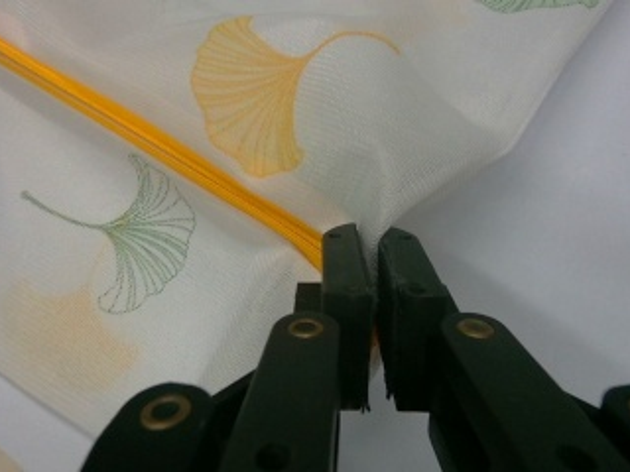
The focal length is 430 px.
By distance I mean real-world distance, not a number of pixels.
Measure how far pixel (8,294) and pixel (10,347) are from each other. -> approx. 2.1 cm
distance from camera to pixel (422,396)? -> approx. 7.7 cm
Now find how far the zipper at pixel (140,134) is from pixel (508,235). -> approx. 14.0 cm
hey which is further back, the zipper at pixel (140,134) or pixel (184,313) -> the zipper at pixel (140,134)
